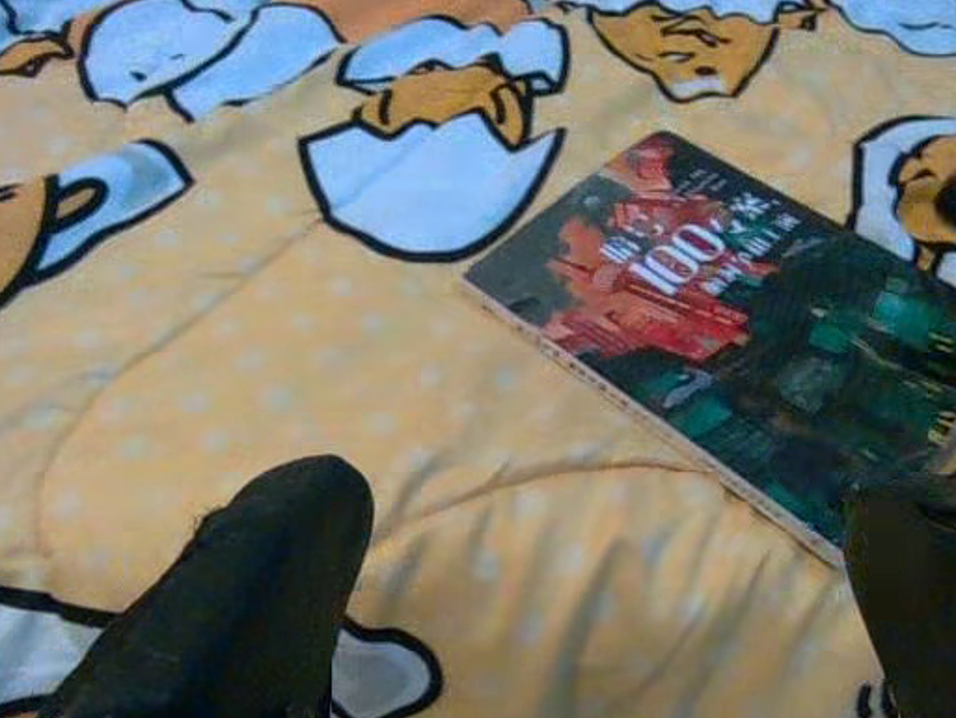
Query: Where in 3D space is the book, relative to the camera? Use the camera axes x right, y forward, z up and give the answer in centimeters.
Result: (10.8, 30.7, 3.1)
